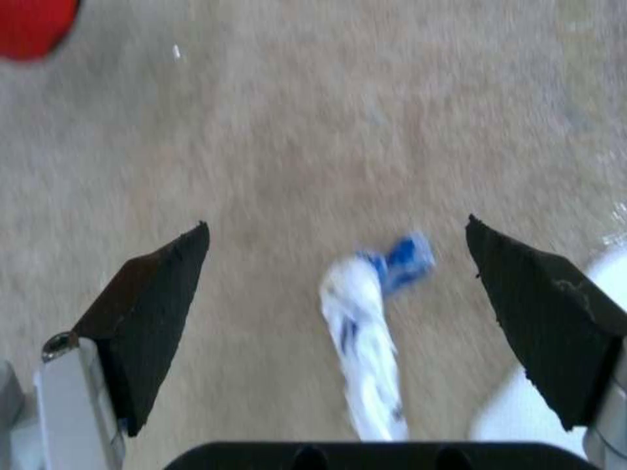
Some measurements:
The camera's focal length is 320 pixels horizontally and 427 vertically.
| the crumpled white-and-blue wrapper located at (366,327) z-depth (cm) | 29.4 |
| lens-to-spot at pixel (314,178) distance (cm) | 39.8 |
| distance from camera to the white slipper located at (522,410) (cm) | 30.8 |
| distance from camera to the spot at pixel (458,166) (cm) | 38.6 |
